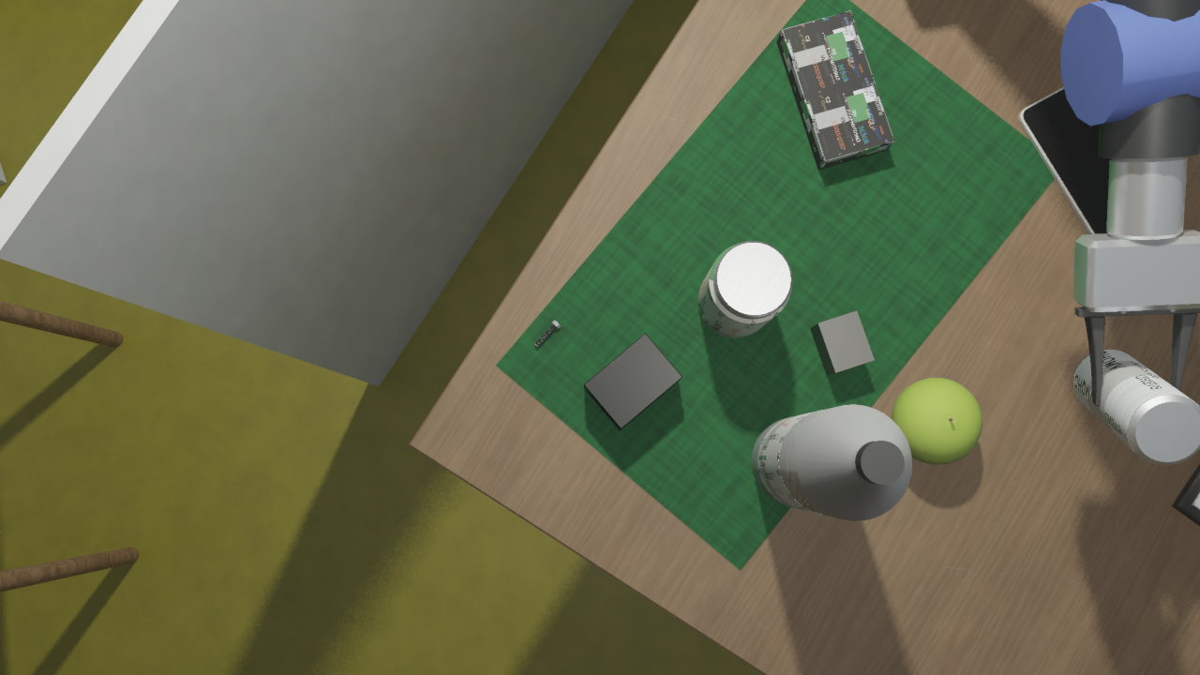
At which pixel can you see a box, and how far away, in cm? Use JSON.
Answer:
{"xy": [834, 90], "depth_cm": 102.5}

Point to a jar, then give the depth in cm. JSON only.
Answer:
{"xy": [744, 289], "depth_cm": 90.0}

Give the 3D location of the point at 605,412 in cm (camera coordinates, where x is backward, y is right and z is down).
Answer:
(-101.0, 0.5, 7.4)

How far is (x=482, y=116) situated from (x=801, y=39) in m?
0.565

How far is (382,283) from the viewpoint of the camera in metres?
1.480

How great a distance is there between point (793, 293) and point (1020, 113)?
29.9 centimetres

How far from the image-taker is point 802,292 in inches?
40.69

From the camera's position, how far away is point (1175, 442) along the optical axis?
728mm

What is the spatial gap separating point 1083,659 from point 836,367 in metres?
0.370

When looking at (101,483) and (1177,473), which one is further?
(101,483)

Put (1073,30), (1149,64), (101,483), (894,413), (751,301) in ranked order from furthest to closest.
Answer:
(101,483) → (894,413) → (751,301) → (1073,30) → (1149,64)

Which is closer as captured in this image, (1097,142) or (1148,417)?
(1148,417)

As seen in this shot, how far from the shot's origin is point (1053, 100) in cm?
105.0

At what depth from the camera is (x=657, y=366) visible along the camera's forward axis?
0.971 m

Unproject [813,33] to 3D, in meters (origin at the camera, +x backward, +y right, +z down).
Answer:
(-1.032, 0.214, -0.305)

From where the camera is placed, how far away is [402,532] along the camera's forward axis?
5.881 feet

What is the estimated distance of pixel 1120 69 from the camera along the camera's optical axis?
0.692 meters

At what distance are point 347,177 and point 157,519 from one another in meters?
0.962

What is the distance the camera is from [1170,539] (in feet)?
3.300
